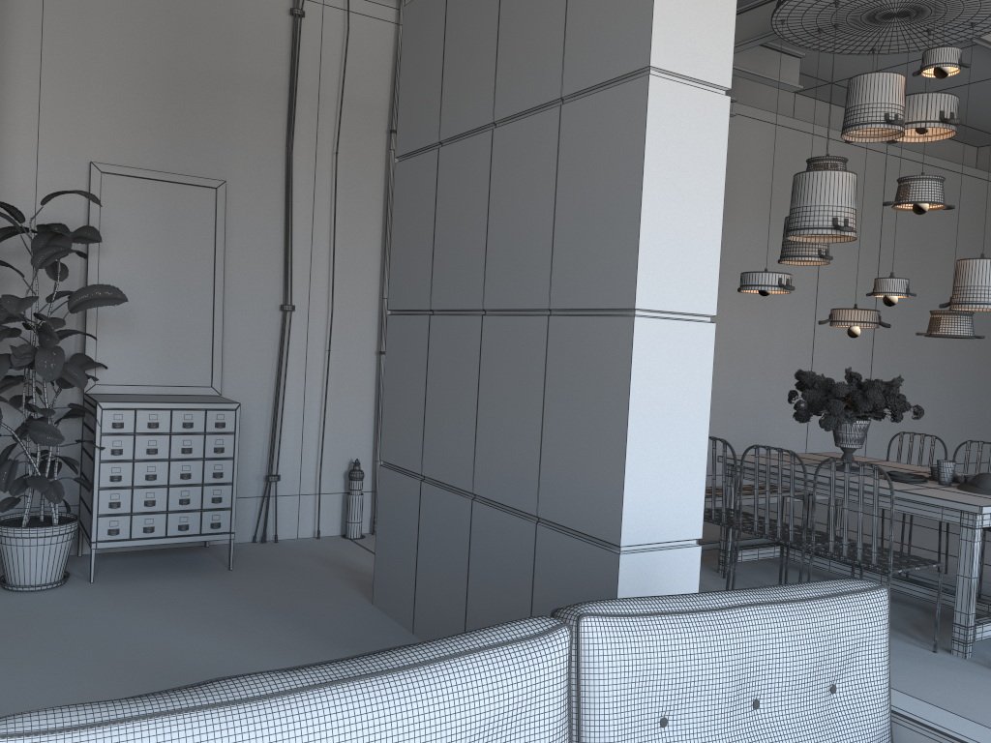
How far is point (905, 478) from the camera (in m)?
5.08
